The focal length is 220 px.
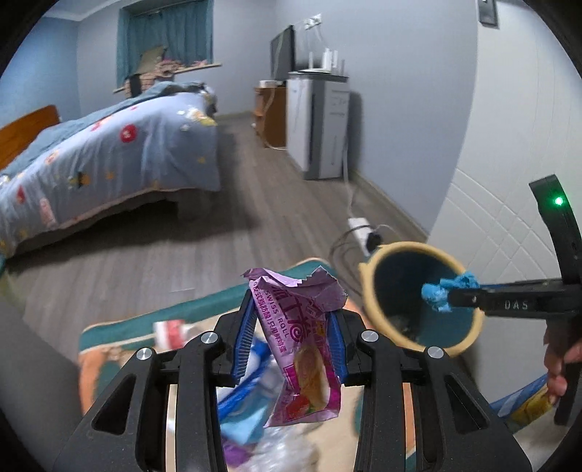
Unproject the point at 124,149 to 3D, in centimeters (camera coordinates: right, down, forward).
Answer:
(-63.3, -34.2, 62.4)

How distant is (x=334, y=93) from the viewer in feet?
3.06

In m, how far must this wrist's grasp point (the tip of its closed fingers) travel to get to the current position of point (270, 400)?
0.21

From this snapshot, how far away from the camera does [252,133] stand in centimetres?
209.6

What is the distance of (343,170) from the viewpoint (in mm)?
1245

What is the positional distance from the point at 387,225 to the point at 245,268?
0.61m

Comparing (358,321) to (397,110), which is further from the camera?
(397,110)

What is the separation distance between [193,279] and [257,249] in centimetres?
25.2

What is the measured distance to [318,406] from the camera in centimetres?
9.4

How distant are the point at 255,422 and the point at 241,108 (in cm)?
347.9

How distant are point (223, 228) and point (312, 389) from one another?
2.779 feet

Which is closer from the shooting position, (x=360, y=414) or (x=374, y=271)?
(x=360, y=414)

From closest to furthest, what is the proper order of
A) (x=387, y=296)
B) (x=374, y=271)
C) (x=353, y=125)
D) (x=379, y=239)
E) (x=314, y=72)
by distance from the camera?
(x=374, y=271)
(x=387, y=296)
(x=379, y=239)
(x=314, y=72)
(x=353, y=125)

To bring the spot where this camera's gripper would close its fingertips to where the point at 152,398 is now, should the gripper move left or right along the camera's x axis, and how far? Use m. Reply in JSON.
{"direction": "left", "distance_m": 0.044}

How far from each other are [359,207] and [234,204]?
1.946 ft

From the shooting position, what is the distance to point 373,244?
2.395ft

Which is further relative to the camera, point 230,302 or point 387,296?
point 387,296

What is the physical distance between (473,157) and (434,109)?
0.34m

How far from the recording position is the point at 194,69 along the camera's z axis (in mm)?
2217

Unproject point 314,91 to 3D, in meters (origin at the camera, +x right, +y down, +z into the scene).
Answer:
(0.110, -0.717, 0.909)

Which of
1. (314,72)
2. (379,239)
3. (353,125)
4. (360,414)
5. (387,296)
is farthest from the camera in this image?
(353,125)

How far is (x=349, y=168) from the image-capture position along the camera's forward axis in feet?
4.08

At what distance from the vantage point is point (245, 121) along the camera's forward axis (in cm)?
260.7

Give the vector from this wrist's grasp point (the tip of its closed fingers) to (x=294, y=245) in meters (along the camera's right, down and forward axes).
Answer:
(0.010, -0.014, 0.692)

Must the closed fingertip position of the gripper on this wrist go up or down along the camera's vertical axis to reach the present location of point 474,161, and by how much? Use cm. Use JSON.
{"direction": "up", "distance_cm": 22.2}

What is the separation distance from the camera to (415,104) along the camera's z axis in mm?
648

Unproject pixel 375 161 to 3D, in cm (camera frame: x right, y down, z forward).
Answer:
(41.6, -38.8, 100.8)
